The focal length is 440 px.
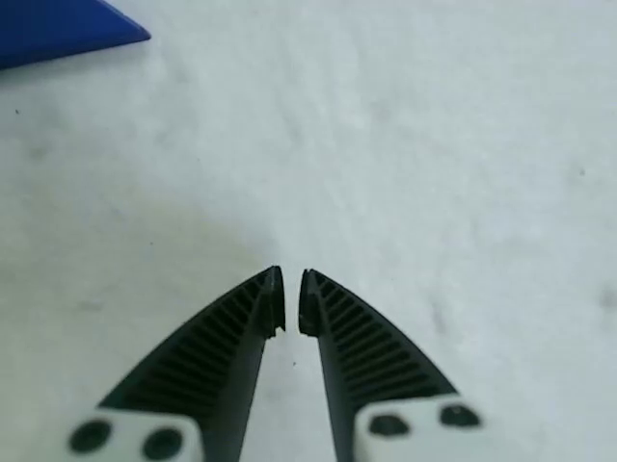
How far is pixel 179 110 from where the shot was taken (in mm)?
139

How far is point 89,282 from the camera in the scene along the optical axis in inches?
5.71

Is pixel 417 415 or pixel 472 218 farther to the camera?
pixel 472 218

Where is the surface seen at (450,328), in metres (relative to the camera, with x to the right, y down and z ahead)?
(0.051, 0.036, 0.151)

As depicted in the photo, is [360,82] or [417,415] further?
[360,82]

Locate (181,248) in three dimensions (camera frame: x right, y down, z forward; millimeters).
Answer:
(-40, 8, 144)

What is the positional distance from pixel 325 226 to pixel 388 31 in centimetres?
6.5

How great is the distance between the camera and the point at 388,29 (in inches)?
5.44

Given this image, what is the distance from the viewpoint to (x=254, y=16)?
0.136m

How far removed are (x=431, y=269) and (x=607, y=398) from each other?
0.278 feet

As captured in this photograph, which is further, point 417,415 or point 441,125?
point 441,125

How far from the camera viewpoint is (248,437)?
155 mm

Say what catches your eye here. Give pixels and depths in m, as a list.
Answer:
- blue triangle (57,30): 0.123 m

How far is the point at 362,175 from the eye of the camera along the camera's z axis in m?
0.143

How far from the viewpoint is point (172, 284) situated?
0.146 m

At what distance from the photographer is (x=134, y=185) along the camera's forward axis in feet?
0.464

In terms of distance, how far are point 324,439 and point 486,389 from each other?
0.060m

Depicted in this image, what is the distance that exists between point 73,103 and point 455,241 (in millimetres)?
131
